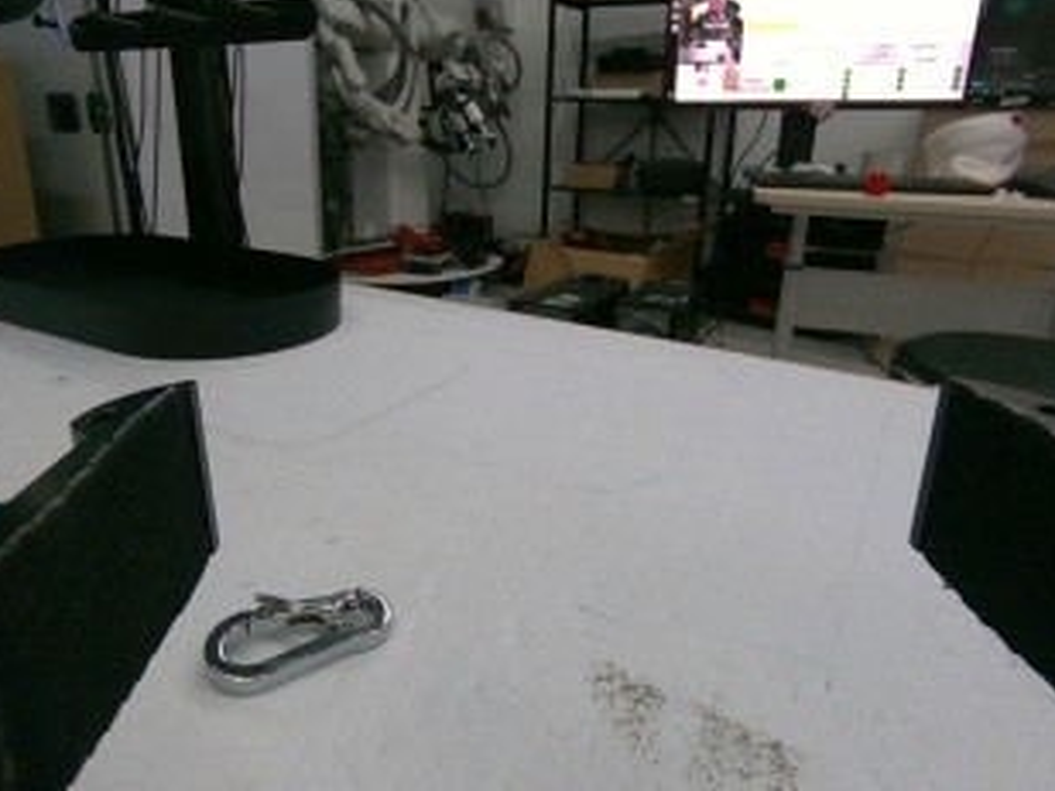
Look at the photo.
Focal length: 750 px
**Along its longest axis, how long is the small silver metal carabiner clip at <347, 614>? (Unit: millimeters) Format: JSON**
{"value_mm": 46}

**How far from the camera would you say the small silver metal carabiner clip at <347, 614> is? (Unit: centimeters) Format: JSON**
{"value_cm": 20.1}

